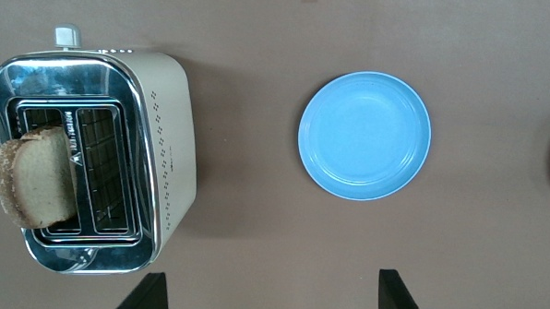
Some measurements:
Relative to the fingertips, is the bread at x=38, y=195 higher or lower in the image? Higher.
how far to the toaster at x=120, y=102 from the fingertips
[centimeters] About 27cm.
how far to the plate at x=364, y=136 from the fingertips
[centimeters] About 41cm.
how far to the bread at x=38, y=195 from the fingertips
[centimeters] About 31cm.
